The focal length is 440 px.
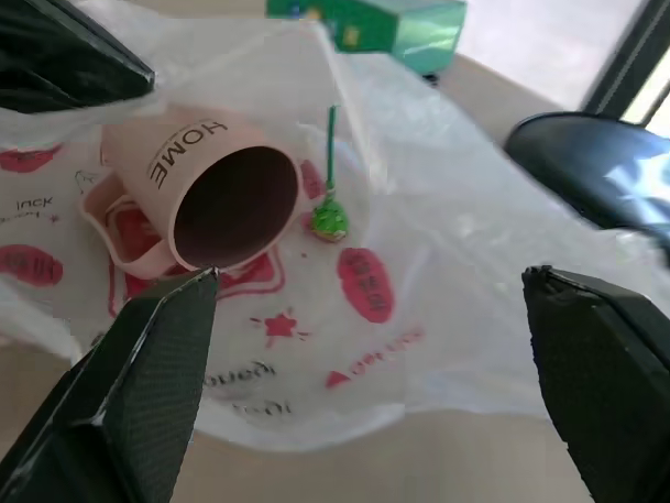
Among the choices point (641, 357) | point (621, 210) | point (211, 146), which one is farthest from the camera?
point (621, 210)

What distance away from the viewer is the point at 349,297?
8.80 inches

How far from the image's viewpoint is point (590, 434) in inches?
2.87

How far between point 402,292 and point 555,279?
5.42 inches

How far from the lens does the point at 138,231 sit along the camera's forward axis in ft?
0.695

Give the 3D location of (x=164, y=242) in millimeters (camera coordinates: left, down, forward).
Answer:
(74, -4, 188)

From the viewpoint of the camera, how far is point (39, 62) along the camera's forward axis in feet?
0.364

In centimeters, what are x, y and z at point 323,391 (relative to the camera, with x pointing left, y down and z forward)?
(0.5, 6.1, 18.8)

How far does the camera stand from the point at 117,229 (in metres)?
0.214

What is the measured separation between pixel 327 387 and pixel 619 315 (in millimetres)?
138

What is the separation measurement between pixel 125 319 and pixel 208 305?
0.084 ft

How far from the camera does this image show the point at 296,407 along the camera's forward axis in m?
0.180

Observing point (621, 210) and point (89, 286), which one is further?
point (621, 210)

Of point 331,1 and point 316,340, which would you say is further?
point 331,1

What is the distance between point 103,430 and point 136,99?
0.102 meters

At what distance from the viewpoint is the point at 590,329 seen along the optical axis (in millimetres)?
73

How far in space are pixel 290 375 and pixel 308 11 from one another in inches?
17.25

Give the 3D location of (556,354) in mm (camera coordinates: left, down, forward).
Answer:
(-43, 20, 84)

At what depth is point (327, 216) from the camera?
0.244 meters

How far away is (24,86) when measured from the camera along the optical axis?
11.5cm

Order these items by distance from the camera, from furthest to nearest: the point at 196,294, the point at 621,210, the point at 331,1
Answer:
the point at 331,1 → the point at 621,210 → the point at 196,294

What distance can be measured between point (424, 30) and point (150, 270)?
0.367 meters

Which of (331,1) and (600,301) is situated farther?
(331,1)
